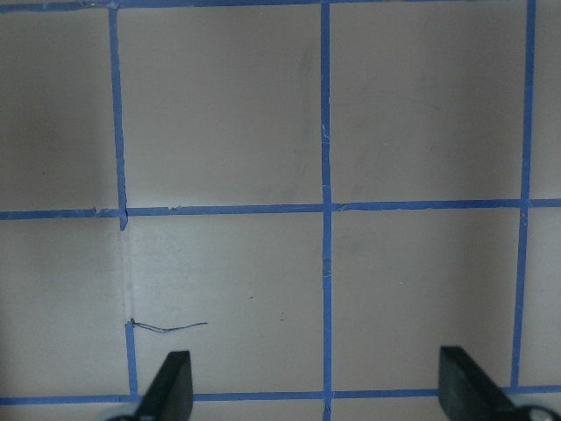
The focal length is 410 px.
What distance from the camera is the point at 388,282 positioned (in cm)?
50.2

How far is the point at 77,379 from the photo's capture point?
20.33 inches

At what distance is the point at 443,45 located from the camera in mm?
469

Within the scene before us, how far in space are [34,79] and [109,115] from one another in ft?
0.313

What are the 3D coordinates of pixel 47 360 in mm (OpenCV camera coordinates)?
(-297, 190, 514)

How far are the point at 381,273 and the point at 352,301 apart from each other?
0.050 m

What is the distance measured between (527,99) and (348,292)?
0.311 m

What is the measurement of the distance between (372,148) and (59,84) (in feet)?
1.230

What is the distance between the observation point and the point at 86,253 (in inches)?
19.58

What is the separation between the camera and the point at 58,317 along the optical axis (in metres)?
0.507

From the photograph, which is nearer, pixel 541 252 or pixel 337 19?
pixel 337 19

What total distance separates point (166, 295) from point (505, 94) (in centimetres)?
47.0

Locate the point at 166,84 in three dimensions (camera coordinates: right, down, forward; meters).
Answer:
(-0.134, -0.146, 0.474)

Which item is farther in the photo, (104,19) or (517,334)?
(517,334)

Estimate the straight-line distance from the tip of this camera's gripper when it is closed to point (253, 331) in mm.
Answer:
364

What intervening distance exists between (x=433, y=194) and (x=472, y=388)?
39.7cm

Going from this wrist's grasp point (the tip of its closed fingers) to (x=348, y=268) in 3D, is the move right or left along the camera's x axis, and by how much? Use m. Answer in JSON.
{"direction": "right", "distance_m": 0.069}

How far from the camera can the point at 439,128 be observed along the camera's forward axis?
0.480 metres

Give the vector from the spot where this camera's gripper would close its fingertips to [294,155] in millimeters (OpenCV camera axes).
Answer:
(2, -123, 324)

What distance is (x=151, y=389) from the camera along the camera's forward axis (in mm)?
118

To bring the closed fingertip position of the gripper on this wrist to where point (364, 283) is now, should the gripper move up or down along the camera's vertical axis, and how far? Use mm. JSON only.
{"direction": "down", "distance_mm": 32}

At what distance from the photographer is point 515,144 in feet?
1.583

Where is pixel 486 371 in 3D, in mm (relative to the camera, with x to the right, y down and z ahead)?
(259, 204, 515)

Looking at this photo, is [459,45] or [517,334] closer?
[459,45]

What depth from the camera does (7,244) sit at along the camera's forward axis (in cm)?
49.6
